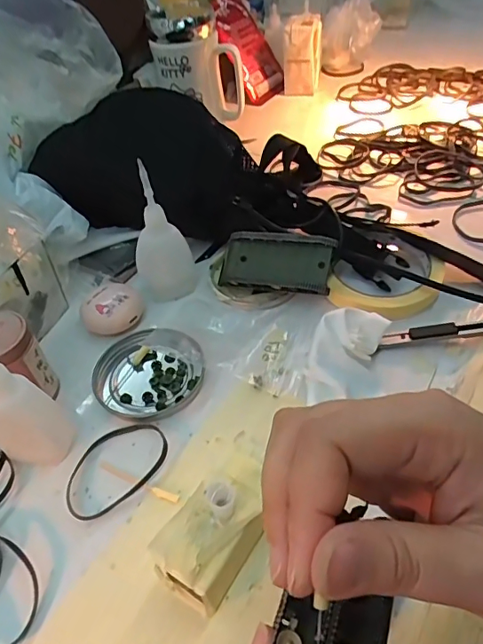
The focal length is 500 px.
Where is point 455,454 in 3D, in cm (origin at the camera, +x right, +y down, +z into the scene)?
(6.5, 4.0, 15.1)

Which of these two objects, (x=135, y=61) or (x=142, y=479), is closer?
(x=142, y=479)

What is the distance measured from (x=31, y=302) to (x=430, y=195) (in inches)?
15.08

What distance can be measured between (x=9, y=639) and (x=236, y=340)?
8.63 inches

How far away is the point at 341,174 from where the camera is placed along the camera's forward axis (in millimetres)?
538

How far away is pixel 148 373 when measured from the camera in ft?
1.203

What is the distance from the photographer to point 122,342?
0.382m

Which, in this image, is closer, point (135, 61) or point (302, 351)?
point (302, 351)

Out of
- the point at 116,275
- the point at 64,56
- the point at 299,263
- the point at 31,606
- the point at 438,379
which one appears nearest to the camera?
the point at 31,606

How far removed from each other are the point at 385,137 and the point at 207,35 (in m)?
0.225

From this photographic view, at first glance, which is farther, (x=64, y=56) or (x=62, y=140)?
(x=64, y=56)

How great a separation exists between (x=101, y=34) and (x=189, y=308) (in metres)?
0.304

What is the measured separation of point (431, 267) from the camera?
40.1 cm

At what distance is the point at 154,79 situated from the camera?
0.575 meters

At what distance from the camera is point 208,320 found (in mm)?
393

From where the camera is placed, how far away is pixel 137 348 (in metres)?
0.380

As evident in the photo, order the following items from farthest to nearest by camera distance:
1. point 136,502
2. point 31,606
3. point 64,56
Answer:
point 64,56 → point 136,502 → point 31,606

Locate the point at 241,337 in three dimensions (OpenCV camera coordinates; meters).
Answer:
(0.000, 0.012, 0.372)

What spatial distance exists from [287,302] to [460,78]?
1.647ft

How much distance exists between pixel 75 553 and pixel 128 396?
107mm

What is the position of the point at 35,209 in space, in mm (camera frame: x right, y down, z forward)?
(-169, -92, 410)

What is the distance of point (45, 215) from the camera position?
1.346 ft

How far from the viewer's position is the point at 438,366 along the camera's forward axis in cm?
34.9
